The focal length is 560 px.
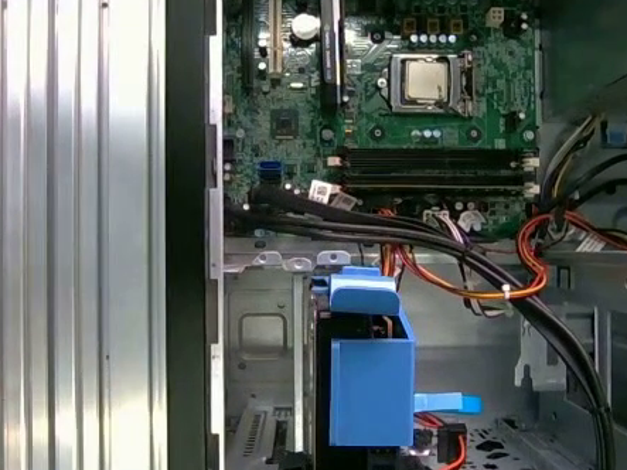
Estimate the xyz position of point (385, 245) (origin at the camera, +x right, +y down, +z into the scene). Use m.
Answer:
(0.048, 0.007, 0.371)

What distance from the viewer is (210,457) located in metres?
0.27

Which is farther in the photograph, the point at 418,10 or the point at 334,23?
the point at 418,10

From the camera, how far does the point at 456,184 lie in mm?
418

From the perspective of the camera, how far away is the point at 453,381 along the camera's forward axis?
0.44 meters

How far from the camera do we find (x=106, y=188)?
1.453 ft

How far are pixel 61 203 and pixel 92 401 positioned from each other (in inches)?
6.20

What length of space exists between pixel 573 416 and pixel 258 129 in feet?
1.00

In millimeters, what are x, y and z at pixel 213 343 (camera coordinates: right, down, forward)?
(-49, 53, 274)

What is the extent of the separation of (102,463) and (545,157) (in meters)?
0.43

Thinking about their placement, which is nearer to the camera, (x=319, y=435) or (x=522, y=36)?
(x=319, y=435)

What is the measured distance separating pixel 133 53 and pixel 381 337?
0.39 meters

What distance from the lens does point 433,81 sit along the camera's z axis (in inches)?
16.82

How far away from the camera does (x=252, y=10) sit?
42.8cm

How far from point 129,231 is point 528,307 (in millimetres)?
299

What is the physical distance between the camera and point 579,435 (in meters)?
0.36

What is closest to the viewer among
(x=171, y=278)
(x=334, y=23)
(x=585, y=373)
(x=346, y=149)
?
(x=171, y=278)

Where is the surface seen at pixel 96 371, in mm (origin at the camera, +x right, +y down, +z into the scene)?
(-170, 107, 439)

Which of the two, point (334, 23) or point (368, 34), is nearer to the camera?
point (334, 23)

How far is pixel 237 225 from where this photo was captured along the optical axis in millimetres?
413

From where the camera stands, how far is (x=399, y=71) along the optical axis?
0.43 m

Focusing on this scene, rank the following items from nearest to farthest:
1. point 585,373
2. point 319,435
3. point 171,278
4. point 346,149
point 319,435 → point 171,278 → point 585,373 → point 346,149

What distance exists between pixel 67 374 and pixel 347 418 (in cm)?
37.6
